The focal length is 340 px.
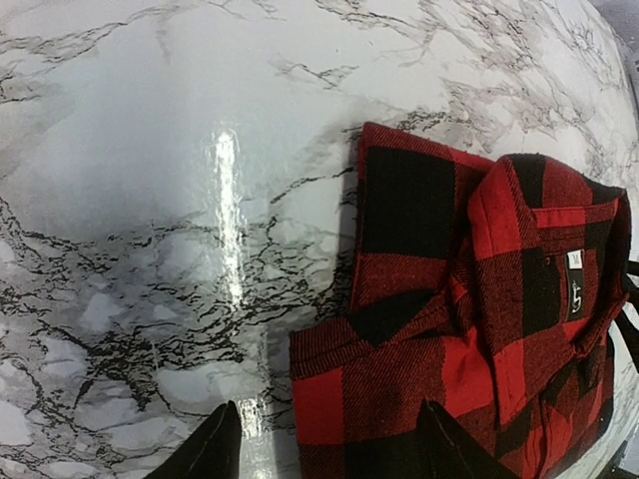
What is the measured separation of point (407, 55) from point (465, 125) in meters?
0.046

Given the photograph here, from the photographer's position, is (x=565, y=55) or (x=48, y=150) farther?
(x=565, y=55)

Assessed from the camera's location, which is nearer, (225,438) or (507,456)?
(225,438)

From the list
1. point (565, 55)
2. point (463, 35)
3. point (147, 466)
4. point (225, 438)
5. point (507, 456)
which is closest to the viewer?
point (225, 438)

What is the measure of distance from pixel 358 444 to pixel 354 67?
14.7 cm

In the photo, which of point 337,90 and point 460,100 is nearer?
point 337,90

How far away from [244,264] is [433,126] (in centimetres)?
10.6

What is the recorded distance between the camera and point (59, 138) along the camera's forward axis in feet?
0.283

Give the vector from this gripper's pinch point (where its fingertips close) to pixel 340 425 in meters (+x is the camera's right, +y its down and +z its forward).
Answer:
(0.004, 0.007, 0.009)

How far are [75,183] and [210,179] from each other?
0.158ft

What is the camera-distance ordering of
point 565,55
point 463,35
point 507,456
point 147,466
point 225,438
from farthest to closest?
1. point 565,55
2. point 463,35
3. point 507,456
4. point 147,466
5. point 225,438

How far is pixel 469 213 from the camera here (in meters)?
0.122

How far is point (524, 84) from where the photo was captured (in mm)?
180

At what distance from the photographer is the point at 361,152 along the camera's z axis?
127 millimetres

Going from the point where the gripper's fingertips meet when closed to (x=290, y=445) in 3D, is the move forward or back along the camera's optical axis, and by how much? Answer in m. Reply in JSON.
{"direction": "forward", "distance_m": 0.031}

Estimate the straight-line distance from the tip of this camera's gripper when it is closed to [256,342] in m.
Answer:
0.040

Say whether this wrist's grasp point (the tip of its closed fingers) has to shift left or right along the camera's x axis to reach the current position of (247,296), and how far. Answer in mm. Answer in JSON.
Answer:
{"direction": "left", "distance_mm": 29}

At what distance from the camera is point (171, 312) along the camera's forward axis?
10.5cm

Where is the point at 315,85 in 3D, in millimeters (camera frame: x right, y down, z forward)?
(-4, -63, 123)

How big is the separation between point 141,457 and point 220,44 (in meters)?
0.161

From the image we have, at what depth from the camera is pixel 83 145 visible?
90mm

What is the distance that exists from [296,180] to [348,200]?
0.075ft

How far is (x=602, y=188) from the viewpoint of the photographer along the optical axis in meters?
0.146

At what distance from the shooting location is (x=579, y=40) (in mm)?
230

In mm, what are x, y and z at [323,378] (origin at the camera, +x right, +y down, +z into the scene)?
(-1, 42, 102)

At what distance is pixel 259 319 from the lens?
11.8 centimetres

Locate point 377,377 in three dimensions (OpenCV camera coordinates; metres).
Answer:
(0.017, 0.043, 0.105)
